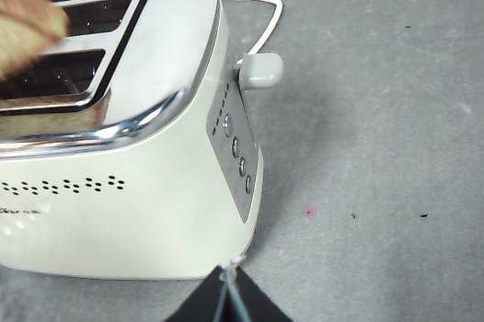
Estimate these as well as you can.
Q1. Along the gripper's pointing direction, would the toaster lie beyond a 0.2 m advance? Yes or no?
A1. no

Q2. What translation, sideways and vertical only, points the jaws at the toaster? Tell me briefly.
A2. About 0.064 m left and 0.011 m up.

